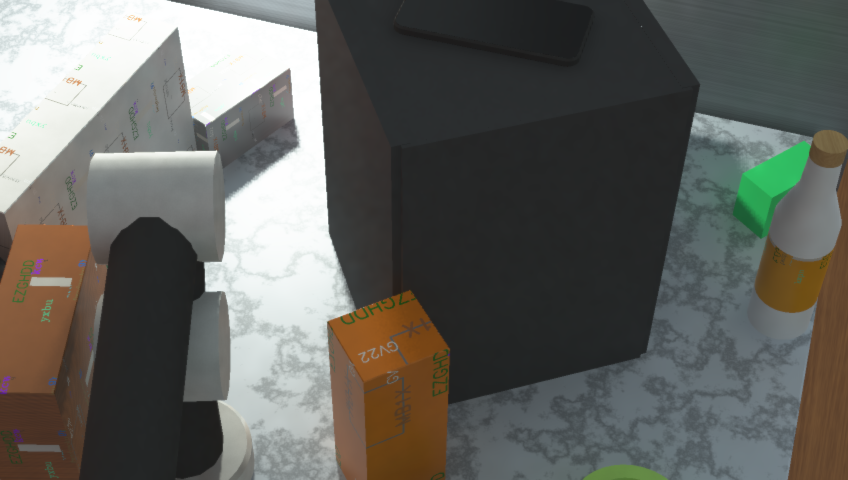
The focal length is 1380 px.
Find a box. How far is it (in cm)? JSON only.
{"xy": [389, 392], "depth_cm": 107.0}
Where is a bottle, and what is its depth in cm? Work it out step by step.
Location: (800, 244)
Edges: (771, 223), (834, 244)
Size in pixels = √((834 − 771)² + (244 − 223)²) = 66 px
True size ≈ 5.9 cm
Depth = focal length × true size / size in pixels = 1380 × 5.9 / 66 = 123.4 cm
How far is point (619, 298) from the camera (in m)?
1.233
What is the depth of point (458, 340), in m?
1.206
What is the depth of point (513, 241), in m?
1.133
